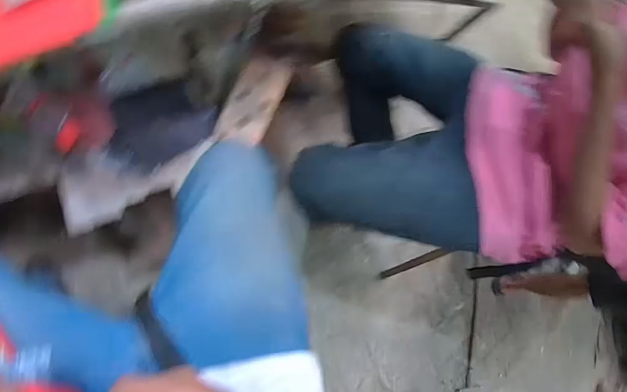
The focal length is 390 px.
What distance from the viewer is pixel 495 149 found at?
56.5 cm

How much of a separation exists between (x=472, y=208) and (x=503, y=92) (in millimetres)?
212

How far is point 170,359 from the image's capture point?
33.5 centimetres

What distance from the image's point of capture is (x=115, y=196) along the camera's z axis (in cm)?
60.7

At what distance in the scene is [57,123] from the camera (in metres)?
0.572

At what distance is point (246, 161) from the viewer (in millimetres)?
506

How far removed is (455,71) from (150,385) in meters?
0.720

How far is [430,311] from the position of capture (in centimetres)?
117.6

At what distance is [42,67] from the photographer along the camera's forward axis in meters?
0.559

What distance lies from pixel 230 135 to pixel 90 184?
11.19 inches

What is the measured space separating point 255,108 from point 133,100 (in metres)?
0.240

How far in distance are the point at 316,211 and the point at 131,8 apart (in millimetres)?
404

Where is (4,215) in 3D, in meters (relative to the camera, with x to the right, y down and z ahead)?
(-0.859, 0.020, 0.835)

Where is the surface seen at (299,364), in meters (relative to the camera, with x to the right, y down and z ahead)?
(-0.012, 0.179, 0.388)

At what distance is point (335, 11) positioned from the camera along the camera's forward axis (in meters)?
0.887

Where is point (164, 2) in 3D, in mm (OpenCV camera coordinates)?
(-179, -258, 428)

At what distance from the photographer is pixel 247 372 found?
14.01 inches

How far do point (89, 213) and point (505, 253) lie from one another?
2.355 ft
